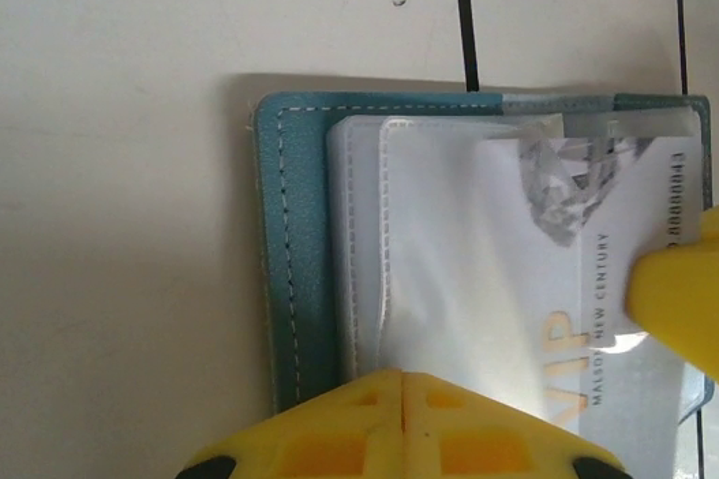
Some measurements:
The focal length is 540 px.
1. The dark teal card holder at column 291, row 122, left or right of the fingertips, and how much, in cm? Return JSON. Use signs: + is left.
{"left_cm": 1.8}
2. How far must I push the gripper forward so the fingertips line up with the dark teal card holder, in cm? Return JSON.
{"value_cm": 1.8}
